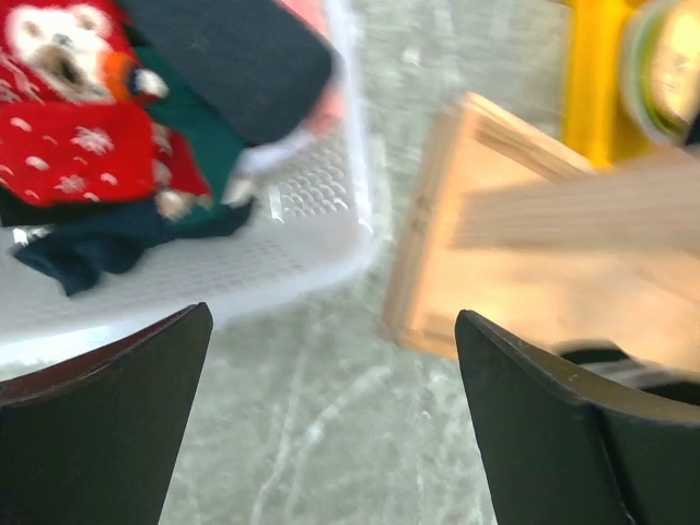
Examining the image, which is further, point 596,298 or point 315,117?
point 596,298

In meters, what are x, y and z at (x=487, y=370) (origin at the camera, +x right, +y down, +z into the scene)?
(0.038, 0.028, 0.116)

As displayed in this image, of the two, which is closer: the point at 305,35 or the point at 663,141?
the point at 305,35

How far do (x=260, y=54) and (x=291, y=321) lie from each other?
0.707ft

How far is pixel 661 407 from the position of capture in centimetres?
7.0

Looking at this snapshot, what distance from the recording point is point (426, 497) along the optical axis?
1.468 ft

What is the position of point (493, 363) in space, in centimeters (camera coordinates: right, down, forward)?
(3.8, 2.5, 11.1)

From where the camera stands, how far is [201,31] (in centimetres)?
24.9

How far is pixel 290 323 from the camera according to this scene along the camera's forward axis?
379 millimetres

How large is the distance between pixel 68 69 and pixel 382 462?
1.326ft

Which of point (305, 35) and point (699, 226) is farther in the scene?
point (305, 35)

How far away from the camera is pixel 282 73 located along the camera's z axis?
0.841 feet

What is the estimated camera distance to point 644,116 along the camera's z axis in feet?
1.654

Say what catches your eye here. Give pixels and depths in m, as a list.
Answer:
- red patterned sock [78, 132]: 0.233 m

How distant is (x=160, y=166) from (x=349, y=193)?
12.4cm

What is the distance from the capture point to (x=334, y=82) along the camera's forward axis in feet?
0.865

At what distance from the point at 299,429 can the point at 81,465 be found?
327 millimetres

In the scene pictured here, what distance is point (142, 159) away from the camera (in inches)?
10.32
